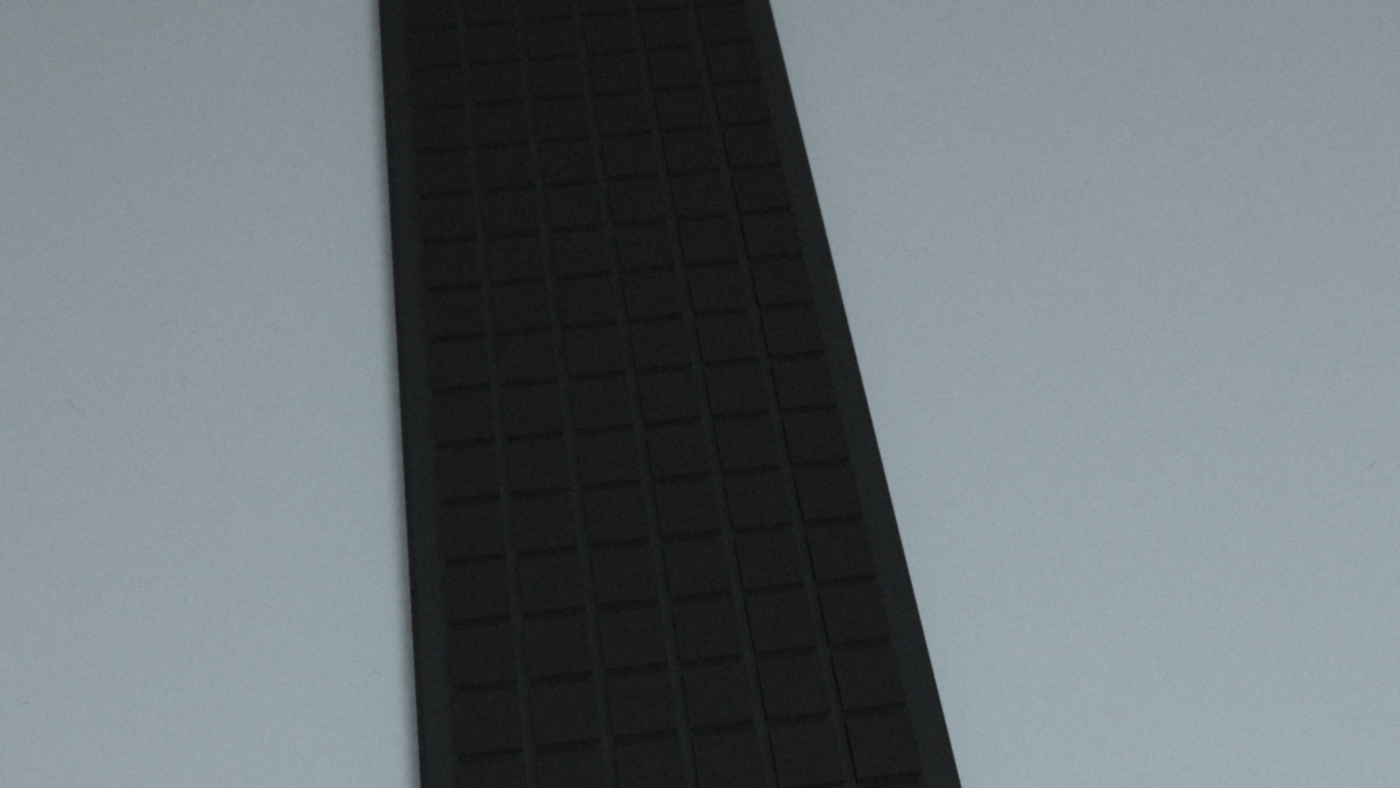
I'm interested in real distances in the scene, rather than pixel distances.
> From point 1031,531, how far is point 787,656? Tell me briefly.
~0.085 m
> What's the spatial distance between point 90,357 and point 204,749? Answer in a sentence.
That's roughly 0.138 m.
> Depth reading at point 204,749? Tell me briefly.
Around 0.485 m.
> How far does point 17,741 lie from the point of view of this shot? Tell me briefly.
0.486 m from the camera.
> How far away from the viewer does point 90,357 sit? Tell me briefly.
0.563 m.
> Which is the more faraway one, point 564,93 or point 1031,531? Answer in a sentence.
Point 564,93 is further away.
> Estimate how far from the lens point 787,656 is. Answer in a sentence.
Its depth is about 0.488 m.
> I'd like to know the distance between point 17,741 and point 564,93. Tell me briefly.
Looks like 0.256 m.
